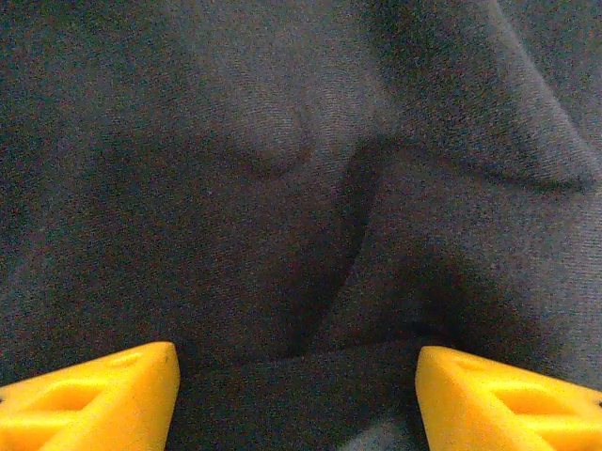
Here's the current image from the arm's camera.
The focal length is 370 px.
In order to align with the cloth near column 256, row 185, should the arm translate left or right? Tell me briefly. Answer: Left.
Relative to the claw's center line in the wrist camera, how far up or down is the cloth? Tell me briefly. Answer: A correction of 3.9cm up.
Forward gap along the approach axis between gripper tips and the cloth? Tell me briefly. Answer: 2.5cm more.
